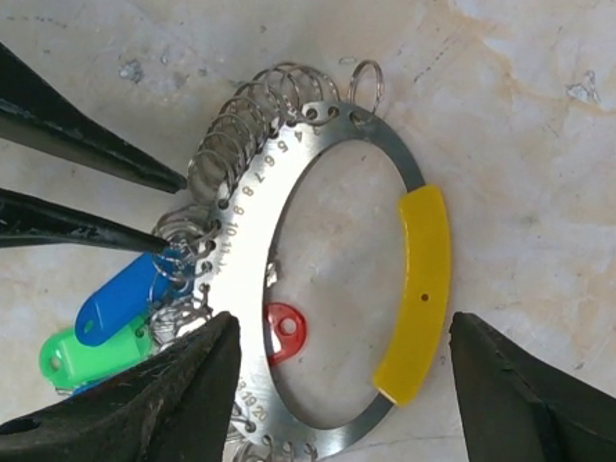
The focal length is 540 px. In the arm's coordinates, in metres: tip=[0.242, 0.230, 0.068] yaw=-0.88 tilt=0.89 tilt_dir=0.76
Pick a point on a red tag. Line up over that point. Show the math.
Red tag: at (287, 321)
Where the gripper would land: (362, 304)
Error right in the picture ≈ -0.028 m
Error up in the picture ≈ -0.007 m
Picture right, in the arm's axes = (cos(yaw), sin(yaw)) = (cos(-0.88), sin(-0.88)) = (0.637, -0.771)
Picture up, in the arm's axes = (-sin(yaw), cos(yaw)) = (0.771, 0.637)
Move = error right × picture right + error up × picture up = -0.028 × (0.637, -0.771) + (-0.007) × (0.771, 0.637) = (-0.023, 0.017) m
Target = tip + move = (0.242, 0.230) + (-0.023, 0.017) = (0.219, 0.247) m
Distance to move = √((-0.023)² + 0.017²) = 0.029 m
Lined up already (within 0.02 m)? 0.029 ≥ 0.02, so no
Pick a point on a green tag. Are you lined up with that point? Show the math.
Green tag: at (72, 365)
Where the gripper would land: (362, 304)
Error right in the picture ≈ -0.113 m
Error up in the picture ≈ -0.026 m
Picture right, in the arm's axes = (cos(yaw), sin(yaw)) = (cos(-0.88), sin(-0.88)) = (0.637, -0.771)
Picture up, in the arm's axes = (-sin(yaw), cos(yaw)) = (0.771, 0.637)
Move = error right × picture right + error up × picture up = -0.113 × (0.637, -0.771) + (-0.026) × (0.771, 0.637) = (-0.092, 0.071) m
Target = tip + move = (0.242, 0.230) + (-0.092, 0.071) = (0.150, 0.301) m
Distance to move = √((-0.092)² + 0.071²) = 0.116 m
Lined up (within 0.02 m)? 0.116 ≥ 0.02, so no
